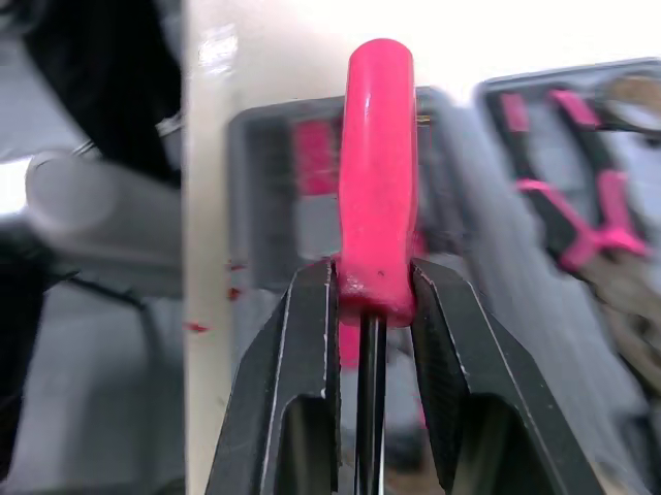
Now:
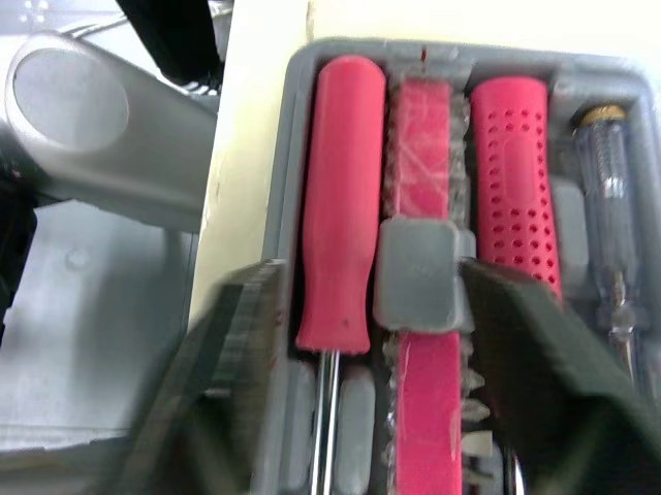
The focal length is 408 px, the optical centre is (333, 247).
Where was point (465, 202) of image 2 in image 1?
hidden
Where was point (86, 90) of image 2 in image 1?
[81, 184]
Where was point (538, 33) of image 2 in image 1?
hidden
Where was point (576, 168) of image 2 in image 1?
hidden
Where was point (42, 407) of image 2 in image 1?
out of view
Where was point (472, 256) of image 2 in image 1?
hidden
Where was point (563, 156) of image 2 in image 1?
hidden
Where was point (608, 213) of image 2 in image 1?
[432, 170]
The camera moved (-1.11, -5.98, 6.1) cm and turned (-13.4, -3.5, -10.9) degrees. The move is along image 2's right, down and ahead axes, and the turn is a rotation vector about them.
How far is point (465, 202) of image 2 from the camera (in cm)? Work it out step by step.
In image 1: hidden, so can't triangulate
Depth by eye ≈ 12.2 cm
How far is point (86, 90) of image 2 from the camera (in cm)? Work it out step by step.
In image 1: (81, 184)
Lens distortion: small
With the camera's turn undone = (81, 184) rotated by (13.4, 3.5, 10.9) degrees = (122, 38)
Disparity in y = 38 − 90 = -52 px
Pixels from centre = 38 − 247 = -209 px
Depth = (focal length × move down − pixels from centre × move ahead) ÷ disparity = (408 × (-5.98) − (-209) × 6.1) ÷ (-52) = (-2439.84 − (-1274.9)) ÷ (-52) = -1164.94 ÷ (-52) = 22.4 cm
